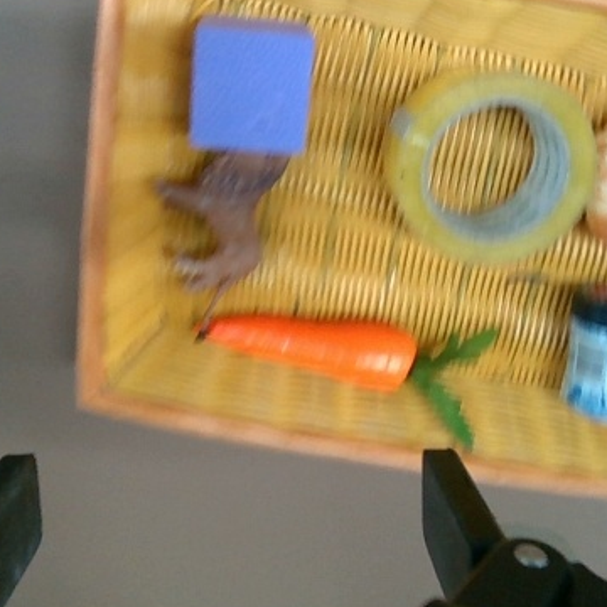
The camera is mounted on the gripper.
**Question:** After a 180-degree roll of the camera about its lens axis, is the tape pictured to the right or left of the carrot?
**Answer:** left

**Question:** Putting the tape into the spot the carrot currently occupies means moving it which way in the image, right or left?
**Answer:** left

